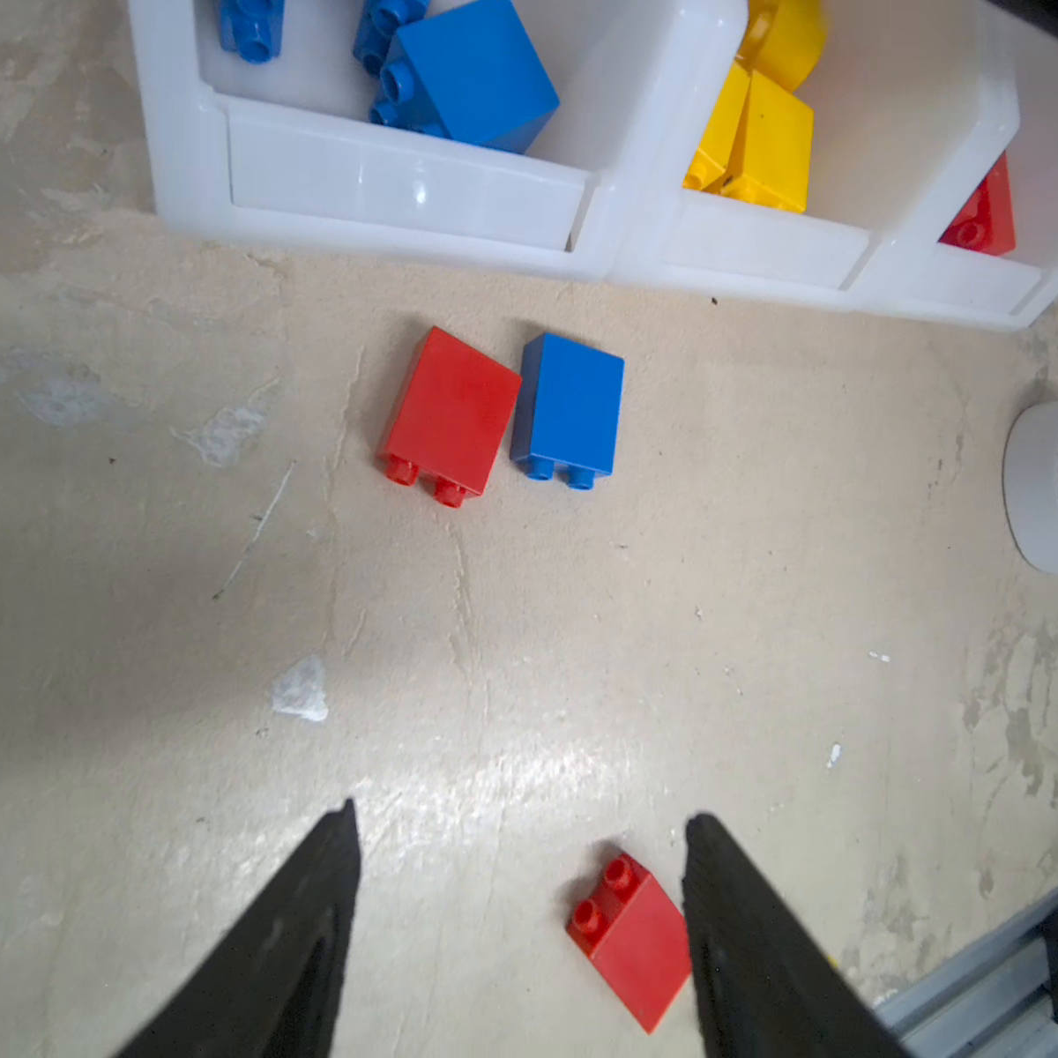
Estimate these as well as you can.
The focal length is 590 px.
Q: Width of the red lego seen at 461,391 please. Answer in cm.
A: Close to 3.1 cm.
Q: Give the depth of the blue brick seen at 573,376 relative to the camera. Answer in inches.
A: 7.7 in or so.
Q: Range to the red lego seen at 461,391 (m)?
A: Roughly 0.178 m from the viewpoint.
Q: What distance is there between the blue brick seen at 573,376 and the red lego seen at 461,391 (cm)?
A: Straight line: 3.9 cm.
